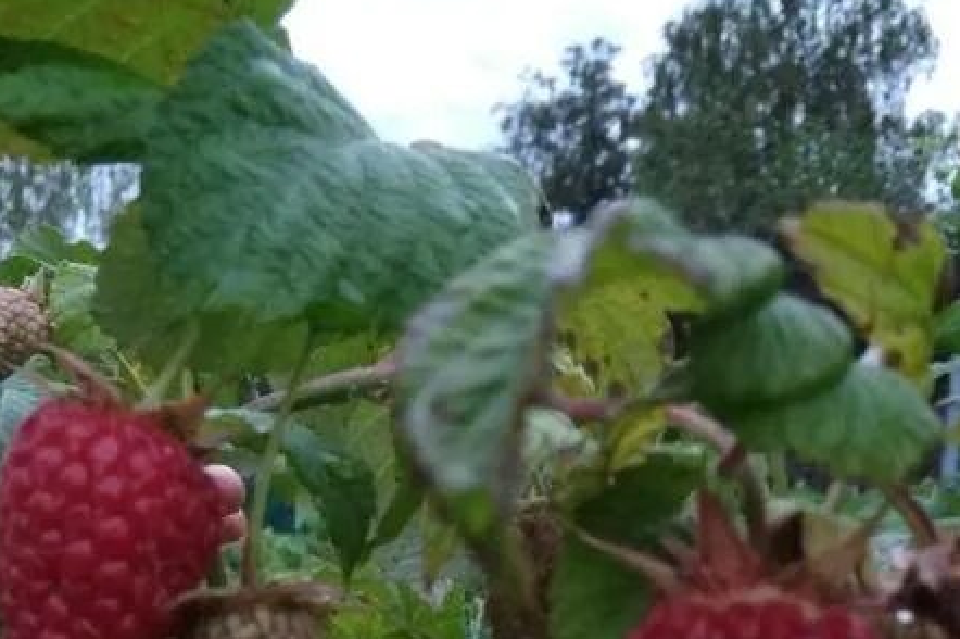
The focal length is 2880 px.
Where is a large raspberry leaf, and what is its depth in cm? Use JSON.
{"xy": [307, 194], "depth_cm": 27.0}
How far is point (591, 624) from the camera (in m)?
0.26
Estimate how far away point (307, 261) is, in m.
0.27
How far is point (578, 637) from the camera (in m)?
0.25
